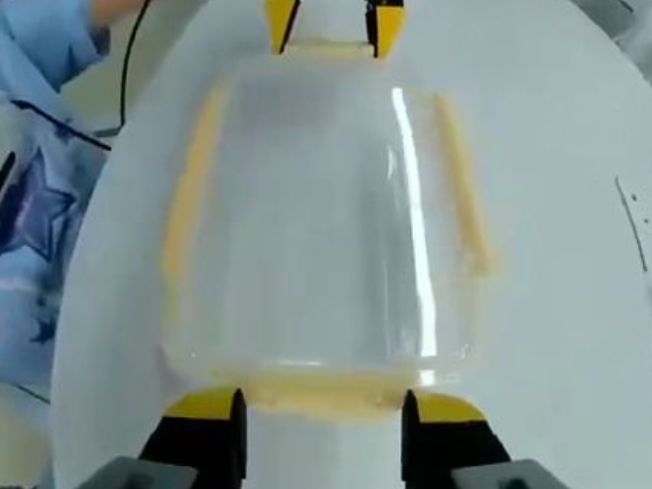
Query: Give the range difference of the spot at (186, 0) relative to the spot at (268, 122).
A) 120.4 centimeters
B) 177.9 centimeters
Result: A
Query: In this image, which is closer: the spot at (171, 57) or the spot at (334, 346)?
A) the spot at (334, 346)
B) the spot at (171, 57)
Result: A
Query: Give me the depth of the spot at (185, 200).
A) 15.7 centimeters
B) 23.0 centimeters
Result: B
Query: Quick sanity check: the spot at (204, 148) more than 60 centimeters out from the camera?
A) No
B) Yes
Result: A
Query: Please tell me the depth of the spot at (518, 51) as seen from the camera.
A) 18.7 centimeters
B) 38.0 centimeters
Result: B
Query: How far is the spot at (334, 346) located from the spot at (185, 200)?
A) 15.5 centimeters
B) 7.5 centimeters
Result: A
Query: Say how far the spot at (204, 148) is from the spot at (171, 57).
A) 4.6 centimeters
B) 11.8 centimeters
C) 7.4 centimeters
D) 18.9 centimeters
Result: D
